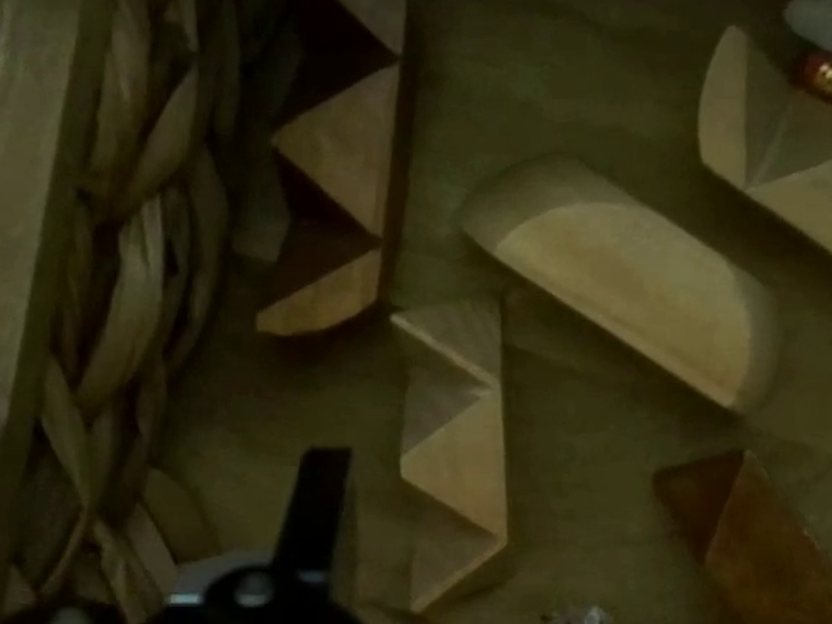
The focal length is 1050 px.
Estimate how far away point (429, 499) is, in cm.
23.3
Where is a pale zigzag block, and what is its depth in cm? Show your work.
Position in the image: (459, 456)
Edge pixels: (444, 302), (462, 582)
Apparent size = sqrt((462 - 444)^2 + (582 - 302)^2) = 281 px
Real size ≈ 5.9 cm
Distance = focal length * real size / apparent size = 1050 * 5.9 / 281 = 22.0 cm
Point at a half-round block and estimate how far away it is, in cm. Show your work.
Position in the image: (624, 283)
Edge pixels: (491, 181), (774, 365)
Apparent size = sqrt((774 - 491)^2 + (365 - 181)^2) = 338 px
Real size ≈ 6.5 cm
Distance = focal length * real size / apparent size = 1050 * 6.5 / 338 = 20.2 cm
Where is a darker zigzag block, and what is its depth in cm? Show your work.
Position in the image: (359, 154)
Edge pixels: (274, 133), (393, 142)
Apparent size = sqrt((393 - 274)^2 + (142 - 133)^2) = 119 px
Real size ≈ 2.3 cm
Distance = focal length * real size / apparent size = 1050 * 2.3 / 119 = 20.3 cm
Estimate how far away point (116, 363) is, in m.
0.181
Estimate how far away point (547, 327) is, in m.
0.226
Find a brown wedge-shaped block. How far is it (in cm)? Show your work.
Position in the image: (789, 585)
Edge pixels: (736, 619), (826, 552)
Apparent size = sqrt((826 - 736)^2 + (619 - 552)^2) = 112 px
Real size ≈ 2.2 cm
Distance = focal length * real size / apparent size = 1050 * 2.2 / 112 = 20.6 cm
